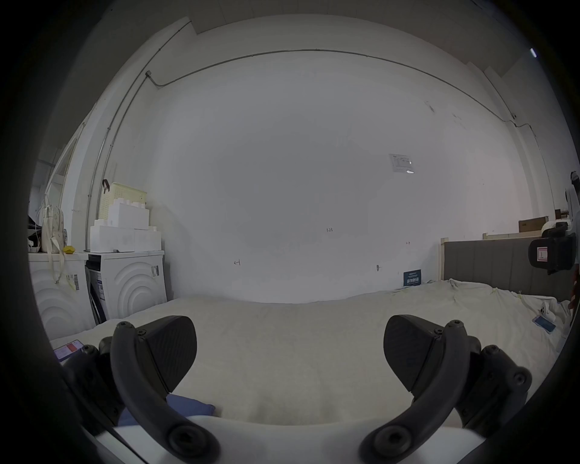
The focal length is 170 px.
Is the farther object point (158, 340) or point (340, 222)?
point (340, 222)

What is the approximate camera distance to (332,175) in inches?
45.40

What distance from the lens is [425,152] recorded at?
3.678 feet

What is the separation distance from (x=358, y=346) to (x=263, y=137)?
1.43 meters

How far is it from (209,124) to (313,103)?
0.96 metres

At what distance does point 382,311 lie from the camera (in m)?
0.72

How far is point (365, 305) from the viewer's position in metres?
0.86

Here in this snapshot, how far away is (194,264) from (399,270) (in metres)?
1.53

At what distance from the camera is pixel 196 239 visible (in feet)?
3.88

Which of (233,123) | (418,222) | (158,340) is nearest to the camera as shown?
(158,340)

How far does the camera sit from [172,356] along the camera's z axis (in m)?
0.05

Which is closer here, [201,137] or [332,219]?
[332,219]

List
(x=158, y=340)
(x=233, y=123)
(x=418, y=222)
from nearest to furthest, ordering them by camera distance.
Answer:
(x=158, y=340) < (x=418, y=222) < (x=233, y=123)

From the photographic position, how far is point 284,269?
112.4 centimetres

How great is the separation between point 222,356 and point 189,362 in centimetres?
52.8

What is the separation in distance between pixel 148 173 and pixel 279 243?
1.51 m

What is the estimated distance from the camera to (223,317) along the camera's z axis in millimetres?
765

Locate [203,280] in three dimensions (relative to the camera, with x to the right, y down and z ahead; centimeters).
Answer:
(-65.7, 36.2, 115.6)

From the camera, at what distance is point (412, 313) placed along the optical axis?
0.61 metres

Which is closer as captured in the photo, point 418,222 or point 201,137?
point 418,222

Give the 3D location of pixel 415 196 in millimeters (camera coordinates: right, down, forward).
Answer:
(994, -287, 1107)

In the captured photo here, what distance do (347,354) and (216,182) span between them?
51.91 inches

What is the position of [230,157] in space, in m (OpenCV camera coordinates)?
(-0.471, -0.586, 1.208)
